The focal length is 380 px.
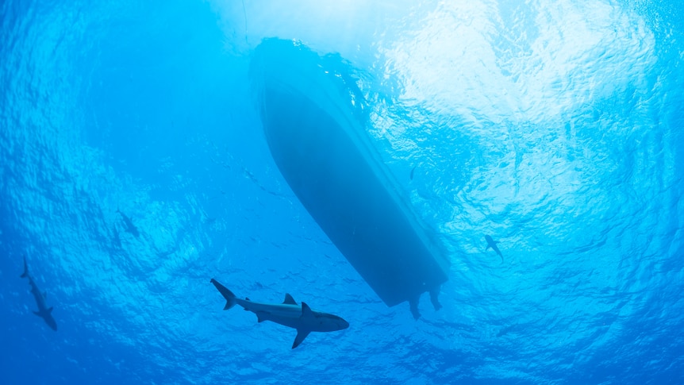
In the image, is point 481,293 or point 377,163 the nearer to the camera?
point 377,163

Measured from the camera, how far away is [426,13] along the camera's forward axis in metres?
9.65

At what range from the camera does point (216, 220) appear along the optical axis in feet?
45.7

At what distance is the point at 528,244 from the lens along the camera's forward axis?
1412 cm

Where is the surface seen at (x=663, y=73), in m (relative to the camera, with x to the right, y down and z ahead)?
(9.37, -3.47, 11.00)

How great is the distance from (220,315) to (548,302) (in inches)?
561

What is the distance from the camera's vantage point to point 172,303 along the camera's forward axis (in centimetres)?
1731

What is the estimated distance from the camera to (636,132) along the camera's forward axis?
11.9 m

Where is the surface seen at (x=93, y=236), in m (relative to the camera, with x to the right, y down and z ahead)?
(-10.33, 1.81, 15.68)

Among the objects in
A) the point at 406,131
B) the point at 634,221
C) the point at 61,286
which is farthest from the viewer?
the point at 61,286

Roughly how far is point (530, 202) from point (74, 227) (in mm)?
17714

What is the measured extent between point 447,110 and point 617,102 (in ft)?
17.1

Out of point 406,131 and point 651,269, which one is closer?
point 406,131

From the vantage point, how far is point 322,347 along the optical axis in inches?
671

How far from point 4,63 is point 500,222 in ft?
54.5

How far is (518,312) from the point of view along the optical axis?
1608cm

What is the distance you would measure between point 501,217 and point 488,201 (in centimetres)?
90

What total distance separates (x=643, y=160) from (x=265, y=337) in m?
16.3

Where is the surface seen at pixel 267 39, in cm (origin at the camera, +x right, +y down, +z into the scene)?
(-189, -386, 952)

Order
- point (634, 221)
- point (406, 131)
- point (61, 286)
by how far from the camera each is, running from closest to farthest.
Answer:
point (406, 131) < point (634, 221) < point (61, 286)

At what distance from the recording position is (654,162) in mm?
12328

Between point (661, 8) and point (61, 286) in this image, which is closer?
point (661, 8)

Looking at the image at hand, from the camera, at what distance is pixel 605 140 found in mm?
12047
